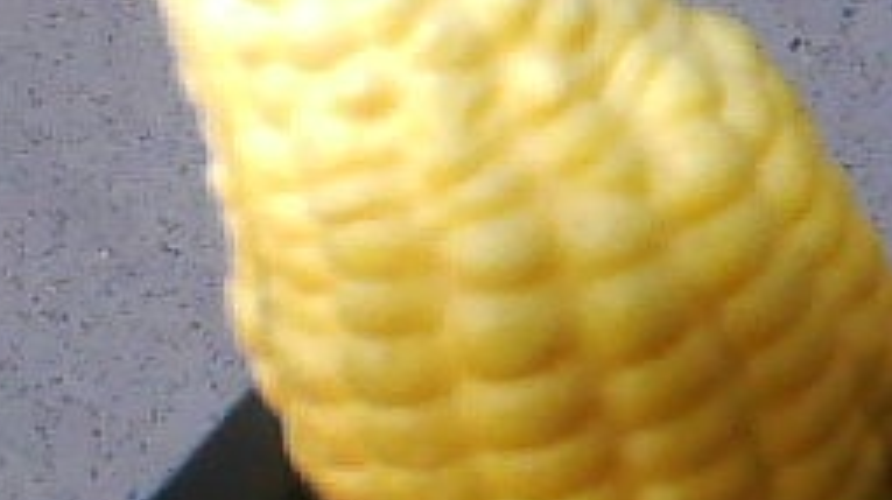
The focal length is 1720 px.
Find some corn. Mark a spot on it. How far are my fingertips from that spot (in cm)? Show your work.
Where the fingertips would meet: at (633, 465), depth ≈ 12.0 cm
Corn: at (582, 333), depth ≈ 9.3 cm
Forward = object depth − fingertip depth = 9.3 − 12.0 = -2.7 cm
Right of the fingertips ≈ -0.3 cm
Down from the fingertips ≈ -1.4 cm
Straight-line distance = √(forward² + right² + down²) = √((-2.7)² + (-0.3)² + (-1.4)²) = 3.1 cm
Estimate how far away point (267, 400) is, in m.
0.110
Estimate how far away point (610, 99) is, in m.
0.093
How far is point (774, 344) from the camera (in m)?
0.098
